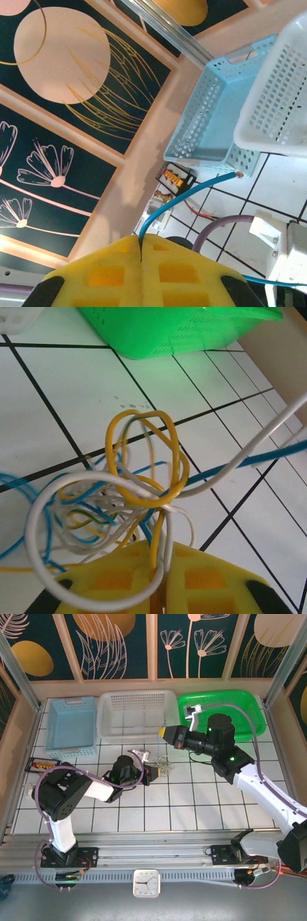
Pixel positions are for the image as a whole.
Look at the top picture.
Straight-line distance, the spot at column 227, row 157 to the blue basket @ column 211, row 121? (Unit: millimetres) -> 244mm
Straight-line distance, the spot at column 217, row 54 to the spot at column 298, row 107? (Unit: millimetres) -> 403mm
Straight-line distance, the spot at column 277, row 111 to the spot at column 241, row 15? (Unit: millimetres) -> 308mm
